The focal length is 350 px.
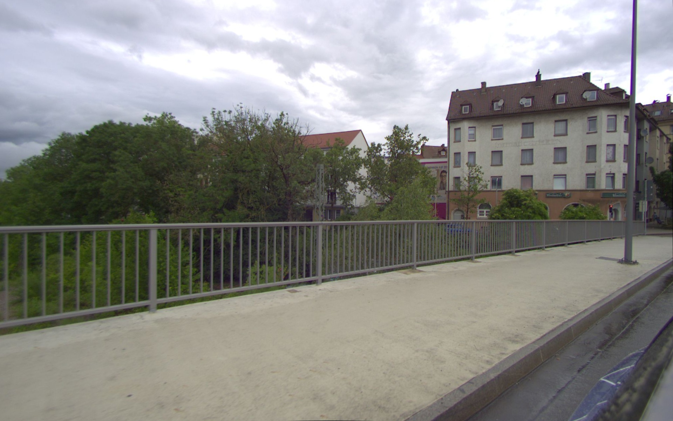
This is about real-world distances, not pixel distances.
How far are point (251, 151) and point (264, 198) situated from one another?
18.4 ft

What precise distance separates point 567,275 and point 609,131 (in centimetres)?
4166

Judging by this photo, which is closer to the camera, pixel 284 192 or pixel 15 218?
pixel 284 192

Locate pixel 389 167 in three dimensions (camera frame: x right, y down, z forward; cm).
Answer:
(677, -442, 4095)

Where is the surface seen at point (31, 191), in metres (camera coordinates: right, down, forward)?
(-35.98, -1.73, 41.65)

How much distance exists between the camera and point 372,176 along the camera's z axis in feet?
122

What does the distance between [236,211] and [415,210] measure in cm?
2147

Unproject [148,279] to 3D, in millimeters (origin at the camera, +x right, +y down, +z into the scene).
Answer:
(-14828, 5662, 28063)

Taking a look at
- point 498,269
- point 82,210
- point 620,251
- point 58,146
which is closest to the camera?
point 498,269

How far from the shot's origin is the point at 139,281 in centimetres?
2856

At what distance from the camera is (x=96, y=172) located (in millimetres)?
43304

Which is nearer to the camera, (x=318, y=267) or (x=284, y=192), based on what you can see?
(x=318, y=267)

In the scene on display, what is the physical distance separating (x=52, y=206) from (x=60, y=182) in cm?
1119

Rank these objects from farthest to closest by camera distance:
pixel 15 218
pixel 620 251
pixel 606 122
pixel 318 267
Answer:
pixel 15 218 > pixel 606 122 > pixel 318 267 > pixel 620 251

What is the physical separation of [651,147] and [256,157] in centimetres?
5049

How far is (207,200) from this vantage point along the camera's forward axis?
3665 centimetres

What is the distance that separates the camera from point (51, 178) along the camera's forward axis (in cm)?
5237

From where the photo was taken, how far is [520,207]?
29.1m

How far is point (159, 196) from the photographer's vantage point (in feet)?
119

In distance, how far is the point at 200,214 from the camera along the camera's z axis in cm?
3530

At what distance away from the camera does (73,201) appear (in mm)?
43160

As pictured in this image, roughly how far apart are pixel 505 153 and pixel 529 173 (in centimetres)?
366

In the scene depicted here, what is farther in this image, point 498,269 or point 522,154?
point 522,154
